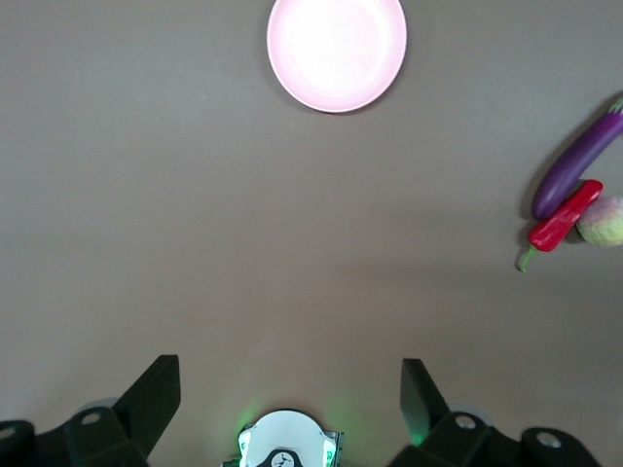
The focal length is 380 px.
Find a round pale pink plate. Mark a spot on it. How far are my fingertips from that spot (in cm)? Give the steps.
Where the fingertips would meet: pixel (290, 380), depth ≈ 16.4 cm
Round pale pink plate: pixel (336, 51), depth ≈ 55.2 cm
Ahead = object depth − fingertip depth = 55.2 − 16.4 = 38.8 cm
Right of the fingertips ≈ 4.2 cm
Down from the fingertips ≈ -33.7 cm
Distance = √(ahead² + right² + down²) = √(38.8² + 4.2² + (-33.7)²) = 51.6 cm
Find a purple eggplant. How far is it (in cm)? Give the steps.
Pixel: (574, 161)
Edges: (567, 148), (588, 166)
Size in the image = √((588 − 567)² + (166 − 148)²) = 28 px
Real size ≈ 3.9 cm
Distance from the camera = focal length × real size ÷ size in the image = 380 × 3.9 ÷ 28 = 52.9 cm
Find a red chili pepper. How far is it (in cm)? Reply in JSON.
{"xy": [548, 233], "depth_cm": 58.8}
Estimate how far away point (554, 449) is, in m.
0.092
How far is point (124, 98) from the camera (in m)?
0.592
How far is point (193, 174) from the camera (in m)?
0.617
